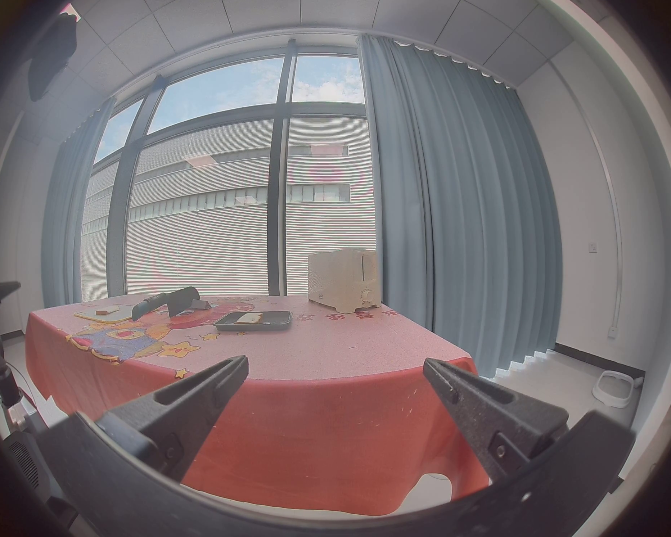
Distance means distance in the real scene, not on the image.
Determine the distance from pixel (491, 266) to pixel (191, 230). Answer in a sentence.
It's about 201.1 cm.
Determine the distance from pixel (303, 256) to pixel (303, 400). Answer in a sentence.
It's about 95.9 cm.
Determine the distance from pixel (308, 345) to pixel (247, 306). Answer in a sentence.
It's about 35.6 cm.
What is the depth value of pixel (303, 400)? Tell me briefly.
Close to 17.2 cm.
pixel (303, 256) further than 200 cm from cam
no
Give the depth of pixel (491, 266) relative to the camera. Answer in a sentence.
I'd estimate 100.7 cm.
Estimate the distance between the camera and pixel (308, 345). Answer in a sentence.
It's roughly 27.8 cm from the lens.
What is the depth value of pixel (191, 230)? Tell me briefly.
Looks like 107.0 cm.
